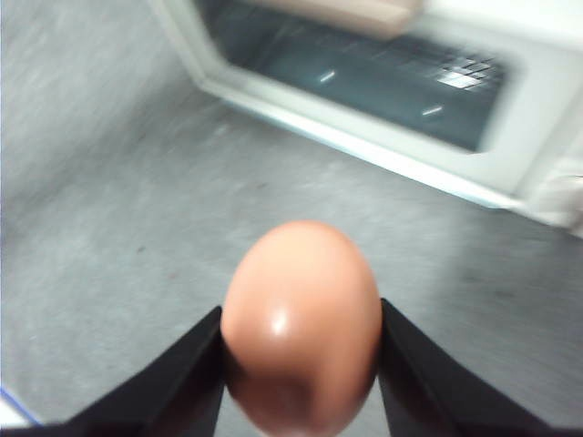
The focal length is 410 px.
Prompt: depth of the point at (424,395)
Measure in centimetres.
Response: 7.8

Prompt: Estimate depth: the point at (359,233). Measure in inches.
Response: 13.5

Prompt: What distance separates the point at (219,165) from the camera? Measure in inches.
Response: 15.6

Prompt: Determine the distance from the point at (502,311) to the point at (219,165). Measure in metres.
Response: 0.272

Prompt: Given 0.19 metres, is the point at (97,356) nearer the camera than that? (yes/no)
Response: no

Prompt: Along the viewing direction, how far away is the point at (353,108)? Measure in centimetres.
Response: 36.9

